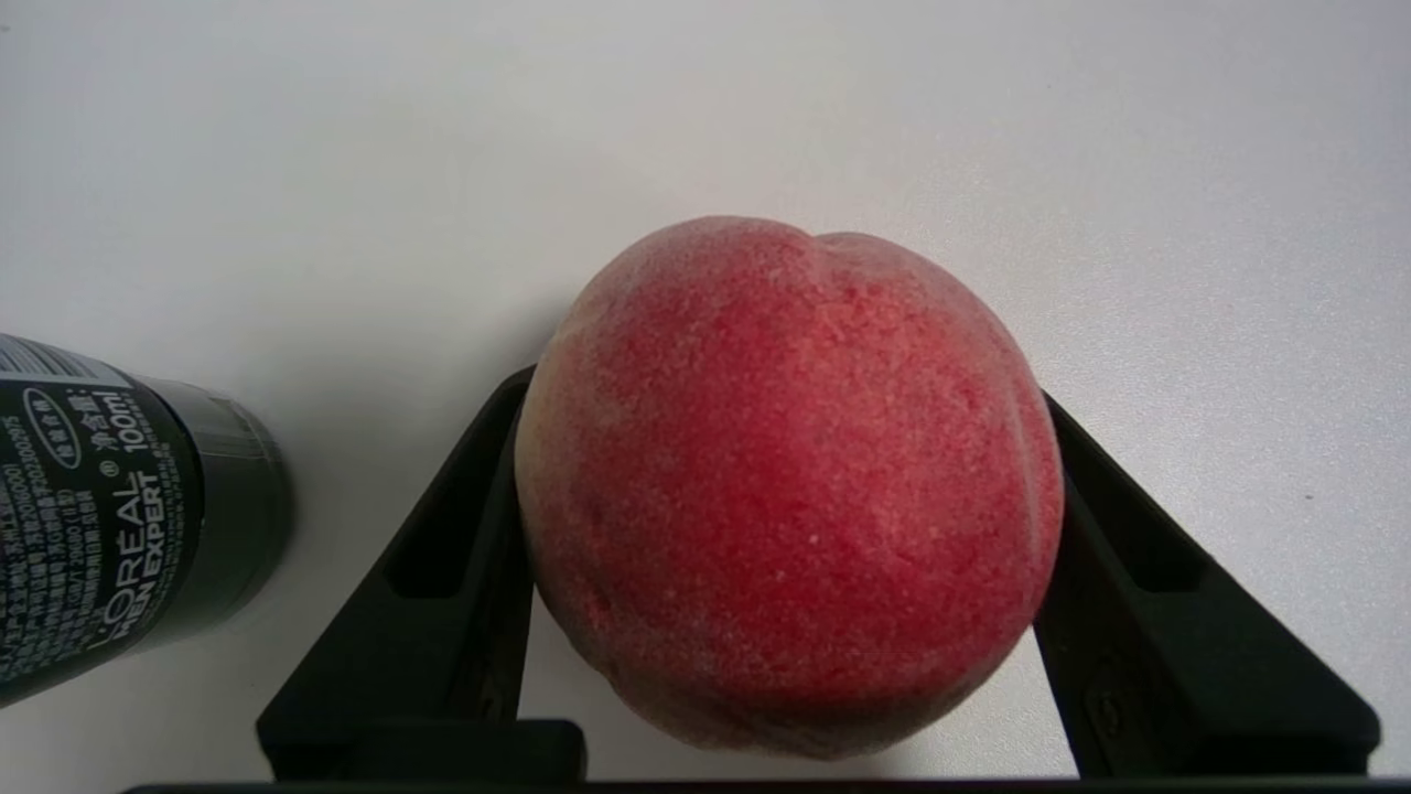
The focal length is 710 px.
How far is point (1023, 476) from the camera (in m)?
0.073
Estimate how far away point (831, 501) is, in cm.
6.6
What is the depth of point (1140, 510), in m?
0.085
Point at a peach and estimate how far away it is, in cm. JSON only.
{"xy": [790, 475], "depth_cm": 6.7}
